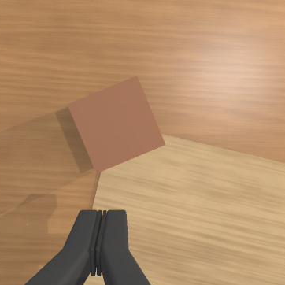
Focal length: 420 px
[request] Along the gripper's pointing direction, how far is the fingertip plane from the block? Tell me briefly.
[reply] Still 12.7 cm.
